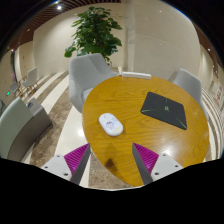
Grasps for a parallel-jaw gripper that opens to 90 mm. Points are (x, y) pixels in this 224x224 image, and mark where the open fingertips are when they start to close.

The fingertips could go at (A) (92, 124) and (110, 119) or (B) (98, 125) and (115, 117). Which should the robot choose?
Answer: B

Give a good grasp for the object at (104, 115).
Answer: [[100, 130], [119, 120]]

